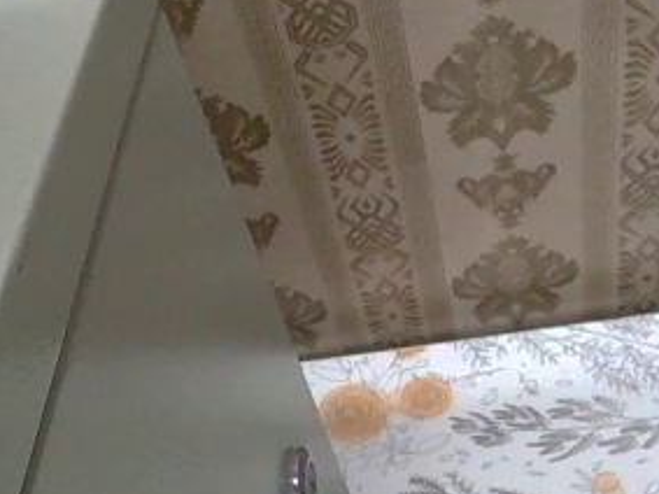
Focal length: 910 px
- Which of the spot at <399, 325> and the spot at <578, 5> is at the greater distance from the camera?
- The spot at <399, 325>.
- How much deeper does the spot at <275, 224> sit in the image than the spot at <147, 436> in cm?
- 32.0 cm.
- Which one is farther, camera-wise: the spot at <22, 17> or the spot at <245, 457>?
- The spot at <245, 457>.
- For this image, determine the depth of the spot at <348, 399>. In cm, please.
- 52.1 cm.
- Distance from the spot at <22, 17> to the spot at <245, 457> in cm?
- 12.5 cm.
- From the spot at <399, 325>, how far is the spot at <275, 224> in cm?
- 11.1 cm.
